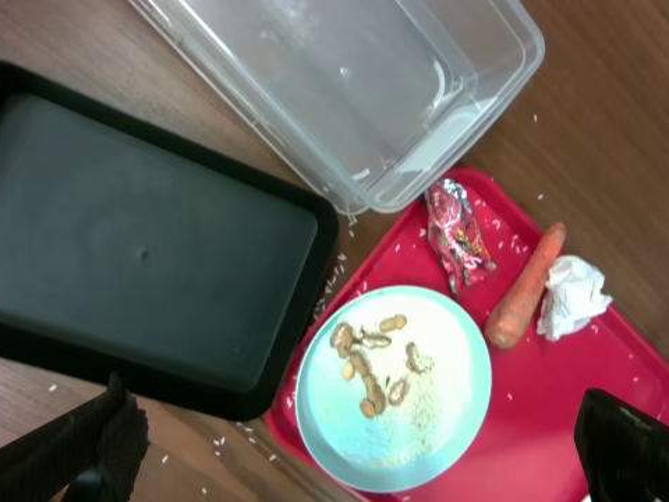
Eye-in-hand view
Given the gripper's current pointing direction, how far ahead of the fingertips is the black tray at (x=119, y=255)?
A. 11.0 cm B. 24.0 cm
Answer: B.
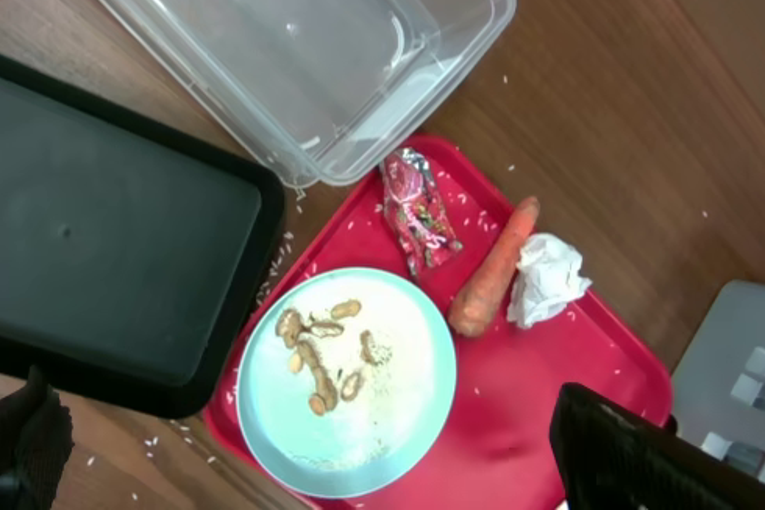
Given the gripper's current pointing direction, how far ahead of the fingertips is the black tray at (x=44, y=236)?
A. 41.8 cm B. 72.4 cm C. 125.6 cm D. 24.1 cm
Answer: D.
